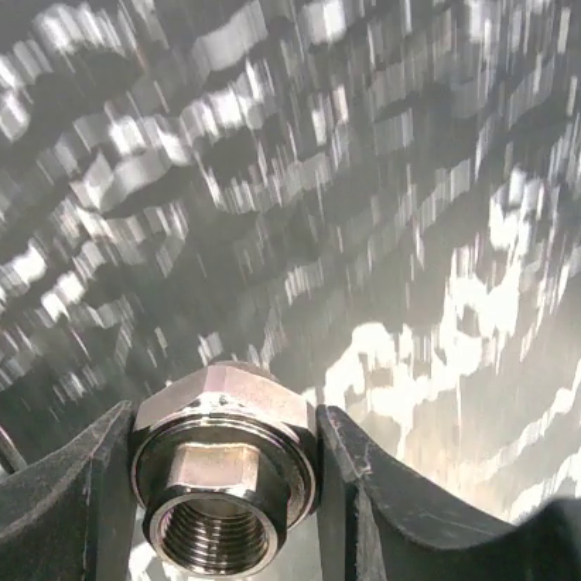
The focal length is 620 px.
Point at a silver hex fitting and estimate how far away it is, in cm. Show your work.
Location: (222, 441)
Edges: (225, 362), (225, 577)
Size in pixels = 577 - 362 = 215 px
Physical size ≈ 4.5 cm
Depth = focal length × physical size / size in pixels = 620 × 4.5 / 215 = 13.0 cm
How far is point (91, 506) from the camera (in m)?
0.099
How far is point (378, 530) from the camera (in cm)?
7.6
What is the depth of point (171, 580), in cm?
35.2
